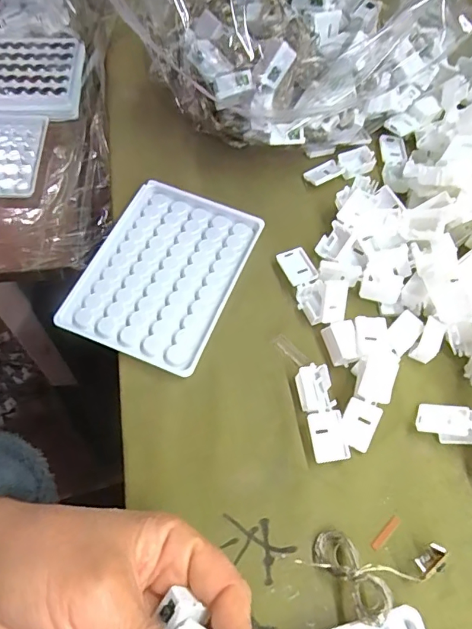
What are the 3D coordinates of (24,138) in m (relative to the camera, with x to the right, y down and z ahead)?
(-0.187, -0.155, 0.422)

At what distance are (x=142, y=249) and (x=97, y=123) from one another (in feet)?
0.533

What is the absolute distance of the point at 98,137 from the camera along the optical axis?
41.6 centimetres

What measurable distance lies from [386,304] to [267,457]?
129 millimetres

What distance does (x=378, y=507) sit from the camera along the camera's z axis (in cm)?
26.2

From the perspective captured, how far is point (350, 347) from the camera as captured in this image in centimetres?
29.1

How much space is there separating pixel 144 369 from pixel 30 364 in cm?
80.2

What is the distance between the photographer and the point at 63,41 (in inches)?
17.99

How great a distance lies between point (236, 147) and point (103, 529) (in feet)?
0.966

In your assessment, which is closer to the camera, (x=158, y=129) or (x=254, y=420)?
(x=254, y=420)

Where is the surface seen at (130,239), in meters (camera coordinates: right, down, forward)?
(-0.073, -0.052, 0.329)

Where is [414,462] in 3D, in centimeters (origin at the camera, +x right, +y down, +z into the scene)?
(10.1, 8.5, 27.2)

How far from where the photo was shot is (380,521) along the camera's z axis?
0.258 metres

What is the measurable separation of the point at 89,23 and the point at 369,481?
479 mm

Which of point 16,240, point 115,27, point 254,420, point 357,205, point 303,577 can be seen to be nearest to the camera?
point 303,577

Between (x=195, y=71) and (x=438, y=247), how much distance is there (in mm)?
197

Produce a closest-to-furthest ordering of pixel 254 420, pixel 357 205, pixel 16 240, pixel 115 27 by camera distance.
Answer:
pixel 254 420 → pixel 357 205 → pixel 16 240 → pixel 115 27

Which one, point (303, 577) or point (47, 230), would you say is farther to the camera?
point (47, 230)

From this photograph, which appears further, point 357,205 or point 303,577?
point 357,205

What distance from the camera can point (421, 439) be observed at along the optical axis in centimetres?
27.8

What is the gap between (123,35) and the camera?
1.355ft

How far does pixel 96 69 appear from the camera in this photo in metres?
0.427

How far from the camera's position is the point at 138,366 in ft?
0.948
